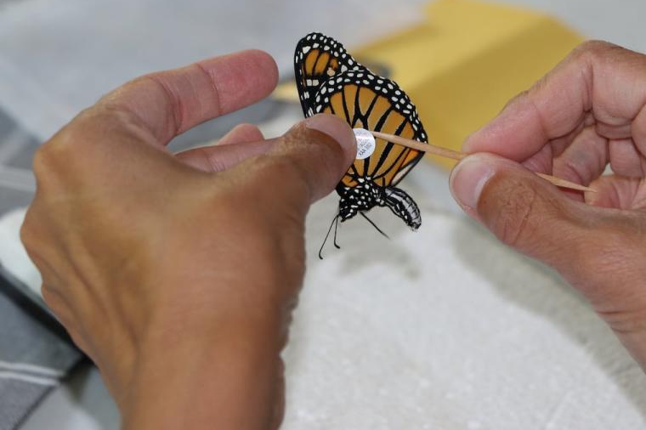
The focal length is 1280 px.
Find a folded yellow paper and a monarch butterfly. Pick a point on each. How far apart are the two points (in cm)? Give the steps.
Folded yellow paper: pixel (467, 62), depth ≈ 46.5 cm
Monarch butterfly: pixel (366, 112), depth ≈ 31.9 cm
Gap in the image plane ≈ 4.1 cm
Depth gap = 46.5 - 31.9 = 14.6 cm
Straight-line distance = sqrt(gap in the image plane^2 + depth gap^2) = sqrt(4.1^2 + 14.6^2) = 15.2 cm
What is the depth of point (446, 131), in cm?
43.2
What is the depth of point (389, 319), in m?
0.368
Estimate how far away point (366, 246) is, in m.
0.390
